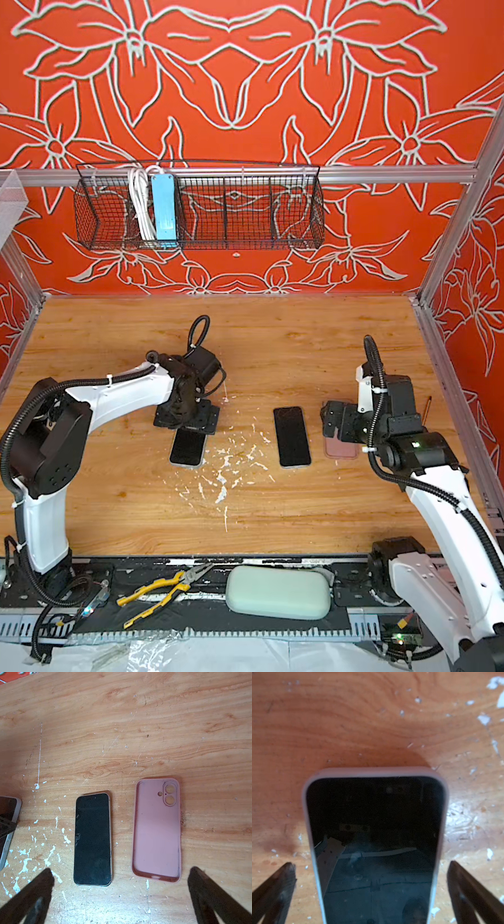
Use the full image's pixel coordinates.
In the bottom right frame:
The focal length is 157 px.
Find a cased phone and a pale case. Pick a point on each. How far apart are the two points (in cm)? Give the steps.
Cased phone: at (374, 840), depth ≈ 9.3 cm
Pale case: at (373, 772), depth ≈ 7.6 cm
Gap in the image plane ≈ 3.6 cm
Depth gap = 9.3 - 7.6 = 1.7 cm
Total distance = √(gap in the image plane² + depth gap²) = √(3.6² + 1.7²) = 4.0 cm
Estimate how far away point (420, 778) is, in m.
0.077
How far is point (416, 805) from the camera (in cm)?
8.5
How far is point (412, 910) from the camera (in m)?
0.107
